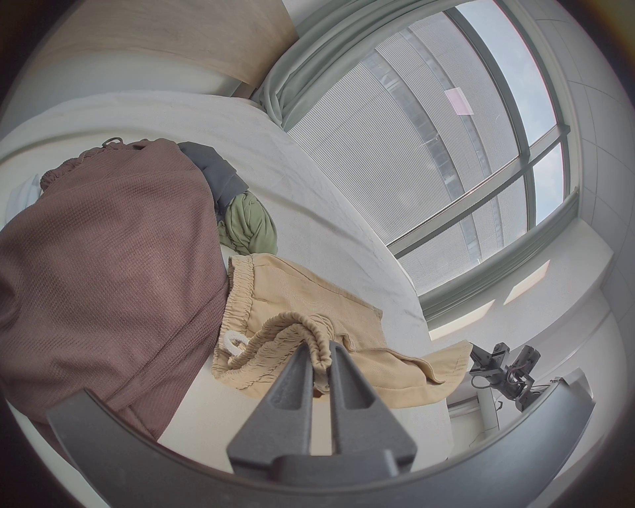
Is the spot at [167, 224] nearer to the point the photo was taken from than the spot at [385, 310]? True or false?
true
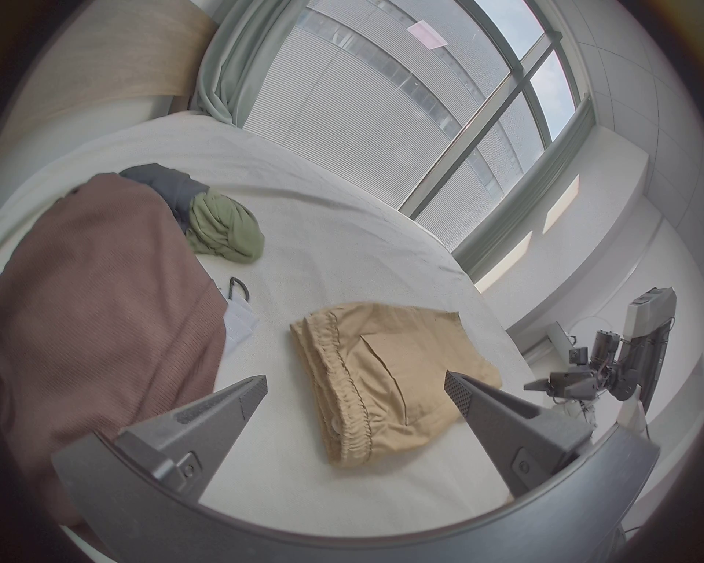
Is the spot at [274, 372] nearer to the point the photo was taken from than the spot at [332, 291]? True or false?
true
